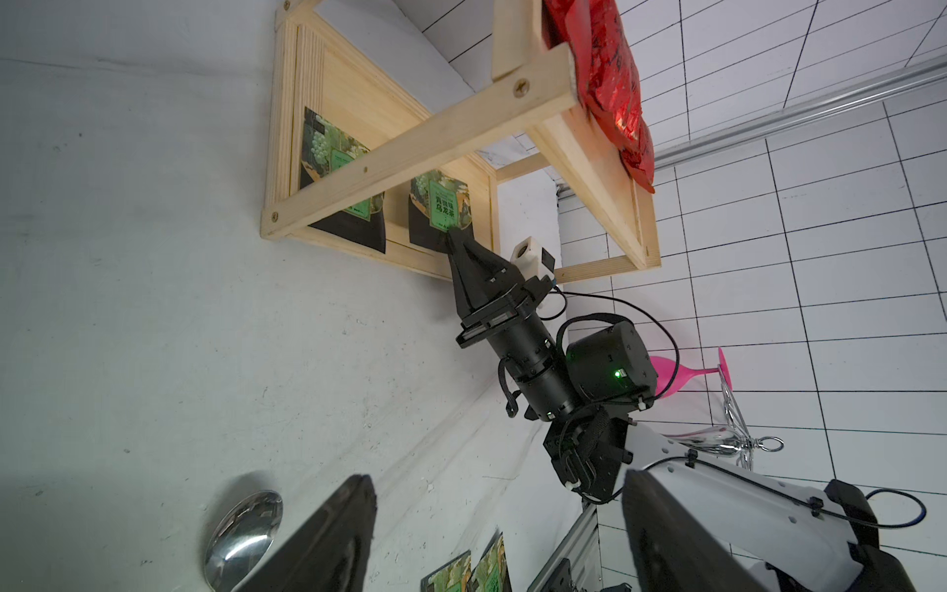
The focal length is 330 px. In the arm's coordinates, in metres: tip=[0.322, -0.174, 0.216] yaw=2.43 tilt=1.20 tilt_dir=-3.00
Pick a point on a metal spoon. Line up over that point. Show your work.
Metal spoon: at (241, 539)
Where the gripper would land: (194, 449)
Error right in the picture ≈ 0.027 m
Error up in the picture ≈ -0.047 m
Picture right, in the arm's axes = (cos(yaw), sin(yaw)) = (cos(2.43), sin(2.43)) = (-0.757, 0.653)
Picture up, in the arm's axes = (-sin(yaw), cos(yaw)) = (-0.653, -0.757)
Move = error right · picture right + error up · picture up = 0.027 · (-0.757, 0.653) + (-0.047) · (-0.653, -0.757) = (0.010, 0.053) m
New position = tip + move = (0.322, -0.174) + (0.010, 0.053) = (0.332, -0.121) m
Distance to move = √(0.010² + 0.053²) = 0.054 m
Lined up before the move (within 0.02 m)? 0.054 ≥ 0.02, so no
